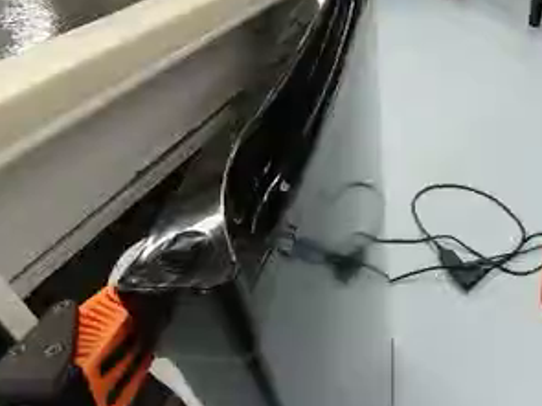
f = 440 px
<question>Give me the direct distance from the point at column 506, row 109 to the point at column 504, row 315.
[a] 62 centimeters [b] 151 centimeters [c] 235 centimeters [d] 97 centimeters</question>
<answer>[d] 97 centimeters</answer>
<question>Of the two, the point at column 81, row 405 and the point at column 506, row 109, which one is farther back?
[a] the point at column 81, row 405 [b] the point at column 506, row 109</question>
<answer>[b] the point at column 506, row 109</answer>
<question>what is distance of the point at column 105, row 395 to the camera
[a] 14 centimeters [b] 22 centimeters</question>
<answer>[a] 14 centimeters</answer>
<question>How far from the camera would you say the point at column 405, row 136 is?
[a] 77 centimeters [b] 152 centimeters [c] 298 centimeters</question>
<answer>[b] 152 centimeters</answer>
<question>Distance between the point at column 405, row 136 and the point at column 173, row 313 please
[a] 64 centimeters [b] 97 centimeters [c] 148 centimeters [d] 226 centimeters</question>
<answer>[c] 148 centimeters</answer>
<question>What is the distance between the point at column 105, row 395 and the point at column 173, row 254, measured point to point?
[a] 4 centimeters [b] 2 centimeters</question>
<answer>[a] 4 centimeters</answer>
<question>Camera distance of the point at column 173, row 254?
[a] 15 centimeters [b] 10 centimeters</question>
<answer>[a] 15 centimeters</answer>
